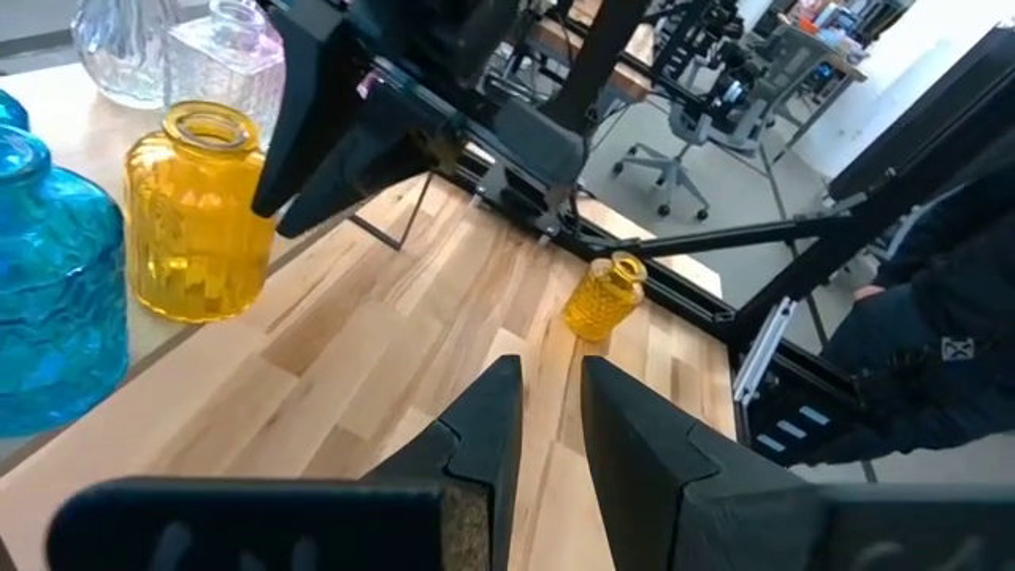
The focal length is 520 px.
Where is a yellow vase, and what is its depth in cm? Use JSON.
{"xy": [199, 238], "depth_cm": 21.8}
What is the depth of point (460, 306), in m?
0.56
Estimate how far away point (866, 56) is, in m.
4.90
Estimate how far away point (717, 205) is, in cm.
355.8
